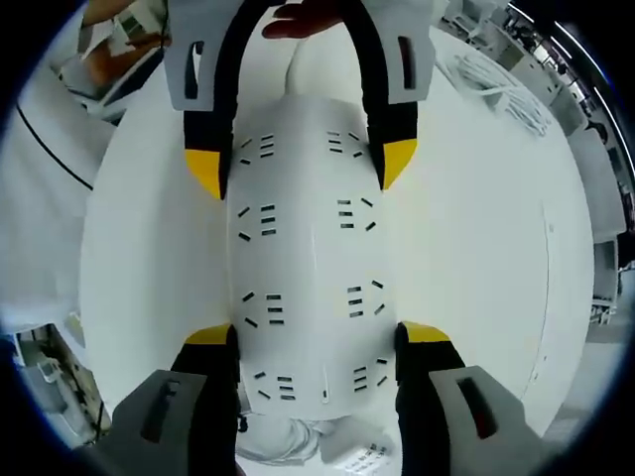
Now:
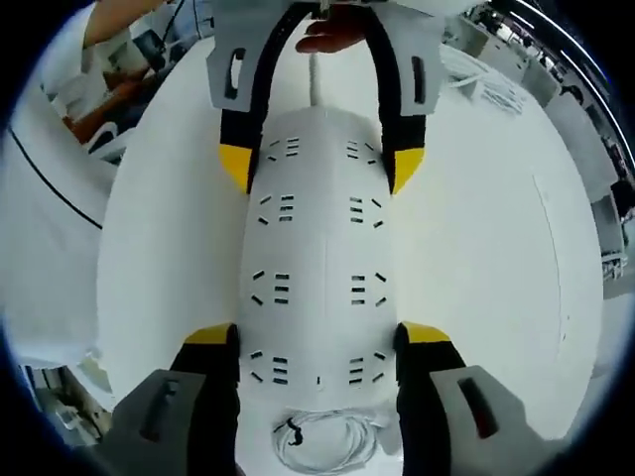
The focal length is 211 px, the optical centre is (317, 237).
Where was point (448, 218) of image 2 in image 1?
[440, 236]
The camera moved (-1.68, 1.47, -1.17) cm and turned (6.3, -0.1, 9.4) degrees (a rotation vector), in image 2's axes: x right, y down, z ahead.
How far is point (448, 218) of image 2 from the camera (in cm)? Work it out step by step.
Same point in image 1: (440, 236)
Lens distortion: too large to triangulate
Estimated depth ≈ 14.8 cm
